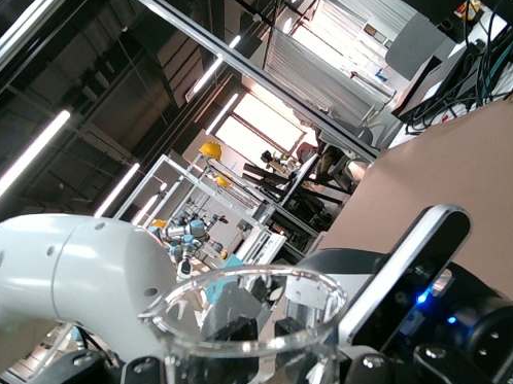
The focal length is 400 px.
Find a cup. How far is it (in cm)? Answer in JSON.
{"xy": [266, 361], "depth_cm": 9.5}
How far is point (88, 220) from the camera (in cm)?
43.0
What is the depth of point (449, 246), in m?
0.18
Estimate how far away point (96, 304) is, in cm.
38.9
